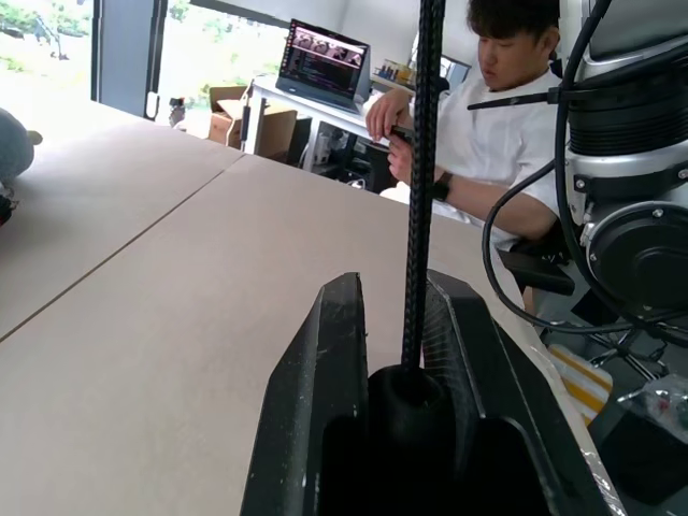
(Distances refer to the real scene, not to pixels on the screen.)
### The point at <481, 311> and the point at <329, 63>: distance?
158.8 cm

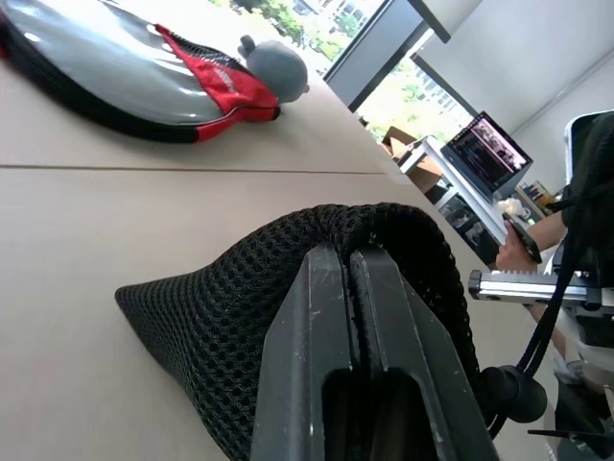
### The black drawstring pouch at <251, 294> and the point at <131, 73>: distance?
27.3 cm

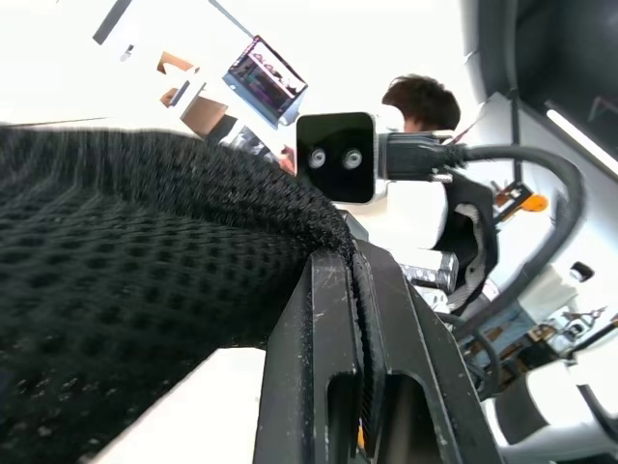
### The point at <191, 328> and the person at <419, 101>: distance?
94.7 cm

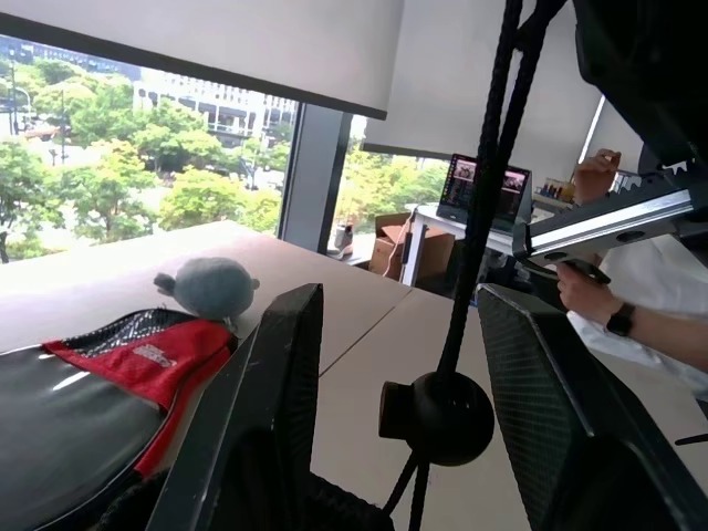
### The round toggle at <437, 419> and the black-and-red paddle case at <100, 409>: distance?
30.0 cm

